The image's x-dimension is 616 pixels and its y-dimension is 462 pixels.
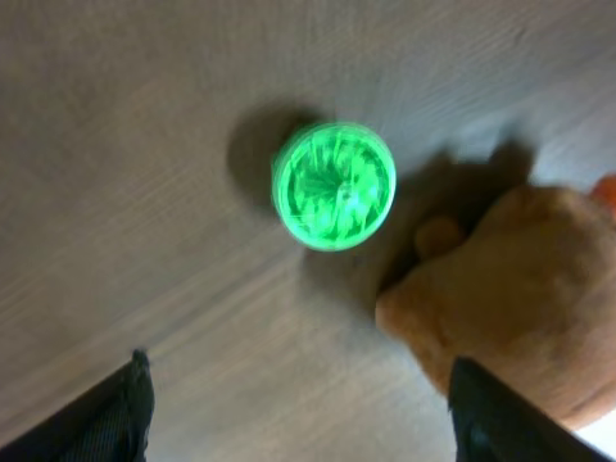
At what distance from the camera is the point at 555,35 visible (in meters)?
0.199

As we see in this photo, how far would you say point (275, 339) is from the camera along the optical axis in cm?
21.3

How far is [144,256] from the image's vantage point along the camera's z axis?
18.5 cm

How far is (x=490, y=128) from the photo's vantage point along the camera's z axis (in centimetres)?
20.6

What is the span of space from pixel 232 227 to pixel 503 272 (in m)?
0.116

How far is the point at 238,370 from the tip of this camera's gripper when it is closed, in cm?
12.9

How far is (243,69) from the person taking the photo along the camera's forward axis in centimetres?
17.1

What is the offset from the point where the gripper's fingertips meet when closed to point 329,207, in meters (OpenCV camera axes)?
(0.013, -0.044, 0.076)

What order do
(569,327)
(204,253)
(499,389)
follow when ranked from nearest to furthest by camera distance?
(499,389) → (569,327) → (204,253)

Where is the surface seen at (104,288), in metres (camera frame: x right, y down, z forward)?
(-0.092, 0.026, 0.185)

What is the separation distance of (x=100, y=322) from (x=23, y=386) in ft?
0.161

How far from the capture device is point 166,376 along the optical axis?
20.5cm

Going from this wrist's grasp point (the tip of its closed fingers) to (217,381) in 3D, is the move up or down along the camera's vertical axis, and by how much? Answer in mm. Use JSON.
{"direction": "down", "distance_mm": 43}

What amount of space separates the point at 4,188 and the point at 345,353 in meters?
0.178

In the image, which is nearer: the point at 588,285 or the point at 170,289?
the point at 588,285

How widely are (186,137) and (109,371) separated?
119mm

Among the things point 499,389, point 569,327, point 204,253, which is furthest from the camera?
point 204,253

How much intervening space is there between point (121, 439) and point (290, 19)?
15.9 cm

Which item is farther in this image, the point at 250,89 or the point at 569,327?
the point at 250,89

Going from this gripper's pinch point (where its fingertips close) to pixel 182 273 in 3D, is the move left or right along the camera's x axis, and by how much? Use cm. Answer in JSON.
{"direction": "left", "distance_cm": 5.4}

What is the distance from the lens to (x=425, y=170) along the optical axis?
20.4cm

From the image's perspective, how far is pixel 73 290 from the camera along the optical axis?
182mm

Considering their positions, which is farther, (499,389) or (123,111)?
(123,111)

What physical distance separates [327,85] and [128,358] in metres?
0.159

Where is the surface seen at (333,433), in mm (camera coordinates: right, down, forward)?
(14, 117, 241)

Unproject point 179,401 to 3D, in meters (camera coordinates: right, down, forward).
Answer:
(-0.066, 0.088, 0.211)

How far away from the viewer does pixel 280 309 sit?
20.9 centimetres
